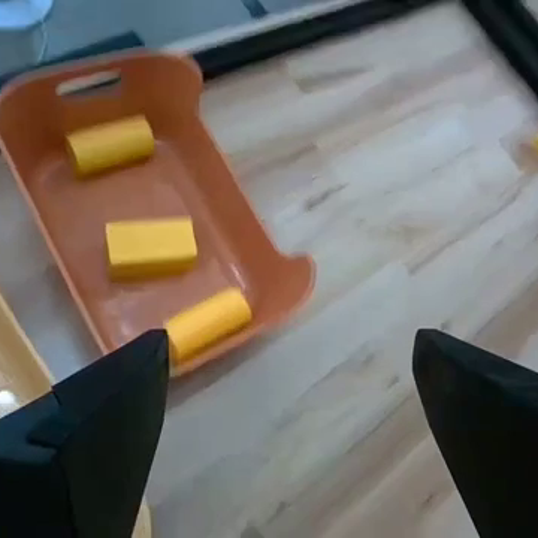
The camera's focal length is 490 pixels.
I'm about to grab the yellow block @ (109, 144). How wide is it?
0.030 metres
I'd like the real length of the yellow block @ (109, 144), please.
0.060 metres
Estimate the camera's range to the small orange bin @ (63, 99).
0.322 metres
